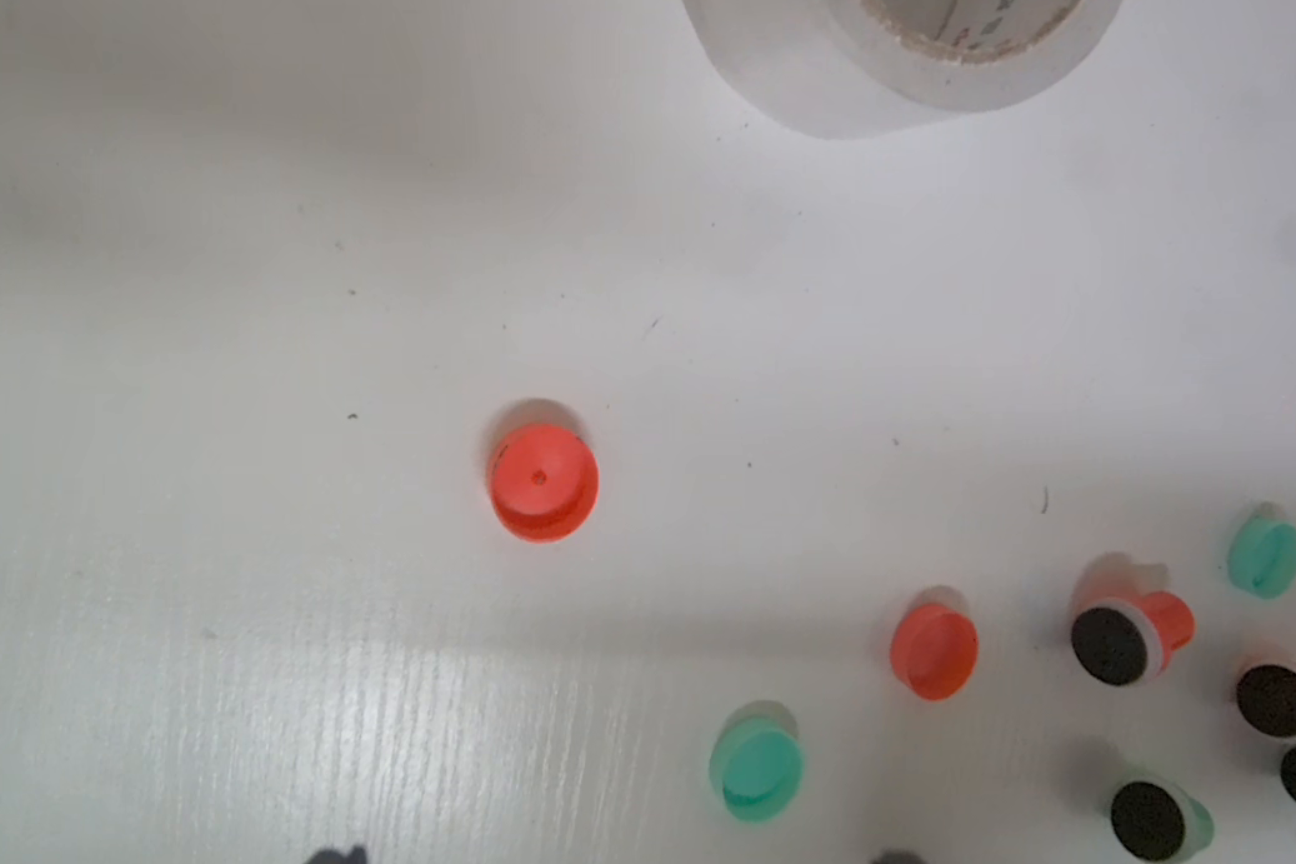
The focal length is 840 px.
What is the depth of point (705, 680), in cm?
22.9
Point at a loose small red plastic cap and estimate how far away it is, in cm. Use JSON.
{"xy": [543, 478], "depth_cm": 20.2}
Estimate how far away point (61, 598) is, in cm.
17.4
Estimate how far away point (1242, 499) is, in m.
0.290
